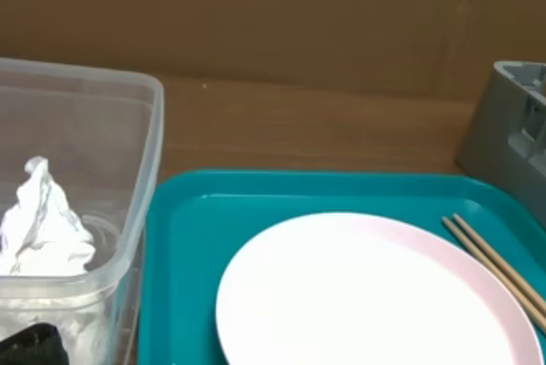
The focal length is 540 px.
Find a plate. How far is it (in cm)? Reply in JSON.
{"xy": [380, 344], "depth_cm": 31.1}
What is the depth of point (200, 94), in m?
0.561
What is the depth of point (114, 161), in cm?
34.7
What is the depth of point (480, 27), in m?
0.632
